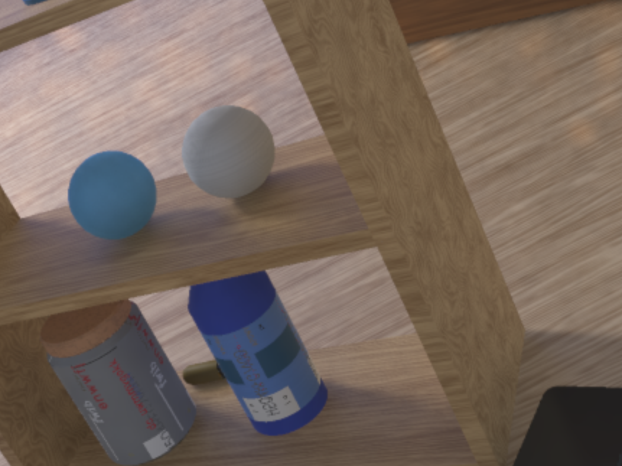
Prompt: In terms of distance from the camera, does the jar at <120, 380> exceed the point at <323, 235>?
(A) No (B) Yes
Response: B

Prompt: Tell me how far into the scene the bottle at <259, 351> sits, measured from the camera.
(A) 78.6 cm (B) 50.7 cm
Response: A

Prompt: What's farther from the viewpoint: the point at <478, 283> or the point at <132, 134>?
(A) the point at <478, 283> (B) the point at <132, 134>
Response: B

Prompt: What's the camera's distance to the point at <175, 201>?
(A) 173.6 cm (B) 79.2 cm (C) 36.1 cm (D) 16.5 cm
Response: B

Prompt: How far back from the lens is the point at <419, 406>?
(A) 78.7 cm (B) 39.7 cm (C) 28.1 cm (D) 55.9 cm
Response: A

Prompt: How far does the camera sit from the point at <46, 434>?
(A) 88.7 cm (B) 189.5 cm (C) 404.9 cm
Response: A

Prompt: How far is the point at <360, 220> from me, looking through this camera?
(A) 220.6 cm (B) 146.2 cm (C) 64.2 cm (D) 96.9 cm
Response: C

Prompt: I'd like to know the distance between the bottle at <259, 351> and the jar at <120, 380>.
(A) 12.0 cm (B) 8.5 cm
Response: A

